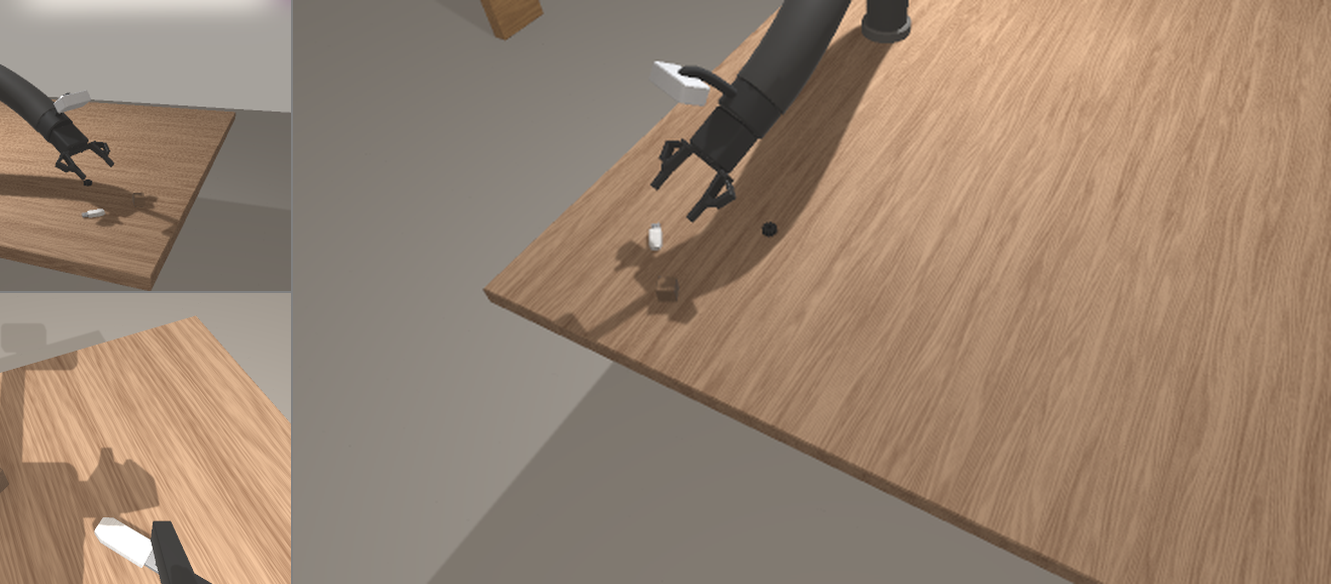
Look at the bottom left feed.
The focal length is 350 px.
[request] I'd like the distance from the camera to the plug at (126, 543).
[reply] Estimated at 209mm.
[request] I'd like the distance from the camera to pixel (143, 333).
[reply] Estimated at 326mm.
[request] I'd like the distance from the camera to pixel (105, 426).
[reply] Estimated at 265mm.
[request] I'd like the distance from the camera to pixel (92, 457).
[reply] Estimated at 248mm.
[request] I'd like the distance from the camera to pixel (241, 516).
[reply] Estimated at 239mm.
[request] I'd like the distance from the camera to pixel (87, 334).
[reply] Estimated at 1567mm.
